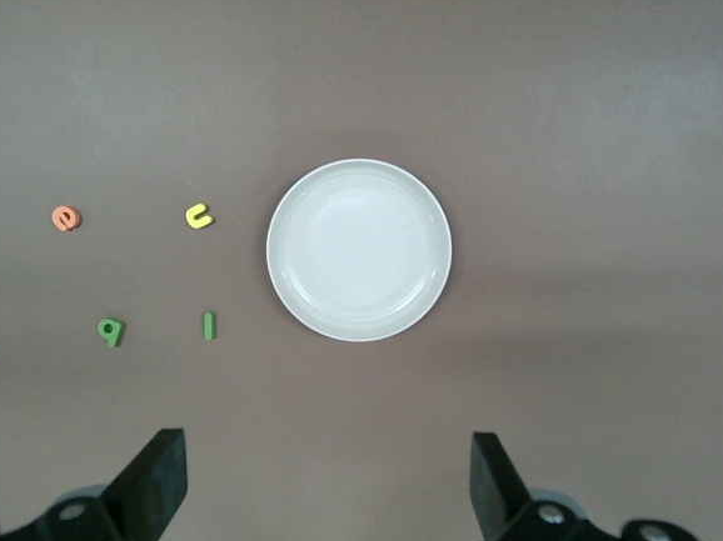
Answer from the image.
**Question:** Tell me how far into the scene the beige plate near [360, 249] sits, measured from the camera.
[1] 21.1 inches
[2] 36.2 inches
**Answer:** [1]

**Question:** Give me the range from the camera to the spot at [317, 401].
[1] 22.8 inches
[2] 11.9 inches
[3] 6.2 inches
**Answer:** [1]

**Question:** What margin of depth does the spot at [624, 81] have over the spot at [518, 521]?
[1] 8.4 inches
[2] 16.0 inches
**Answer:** [2]

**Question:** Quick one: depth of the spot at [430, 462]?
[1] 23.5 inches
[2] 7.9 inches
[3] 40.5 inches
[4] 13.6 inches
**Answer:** [1]

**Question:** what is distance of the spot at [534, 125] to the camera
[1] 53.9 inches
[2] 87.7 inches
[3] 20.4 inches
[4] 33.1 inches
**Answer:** [3]

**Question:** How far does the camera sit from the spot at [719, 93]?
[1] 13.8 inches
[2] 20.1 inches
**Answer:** [2]

